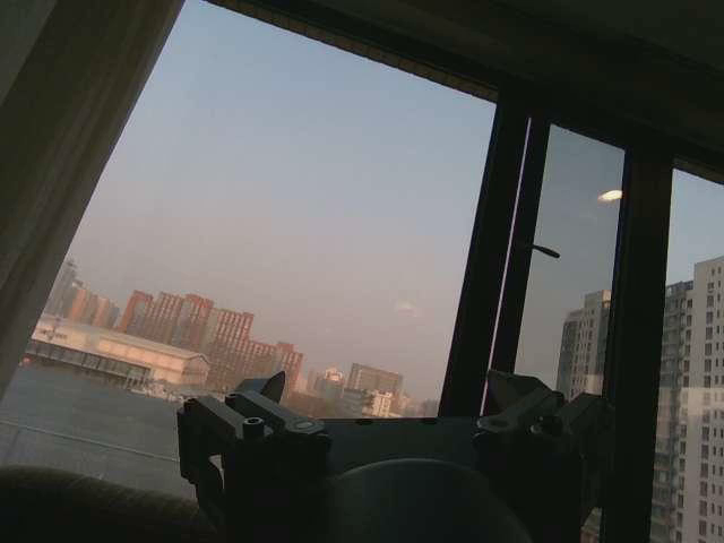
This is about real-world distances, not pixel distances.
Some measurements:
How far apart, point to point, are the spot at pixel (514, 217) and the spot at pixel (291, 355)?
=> I'd say 0.81 m.
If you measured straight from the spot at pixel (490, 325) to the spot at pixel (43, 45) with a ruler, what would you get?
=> About 1.33 m, straight-line.
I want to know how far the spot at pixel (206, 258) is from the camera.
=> Roughly 1.21 m from the viewpoint.
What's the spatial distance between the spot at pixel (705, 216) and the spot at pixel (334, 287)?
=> My estimate is 1.33 m.
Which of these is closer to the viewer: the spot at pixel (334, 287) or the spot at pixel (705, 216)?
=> The spot at pixel (334, 287) is nearer.
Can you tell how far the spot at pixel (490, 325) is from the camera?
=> Roughly 1.32 m from the viewpoint.
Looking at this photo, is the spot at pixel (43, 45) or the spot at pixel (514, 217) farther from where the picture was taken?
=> the spot at pixel (514, 217)
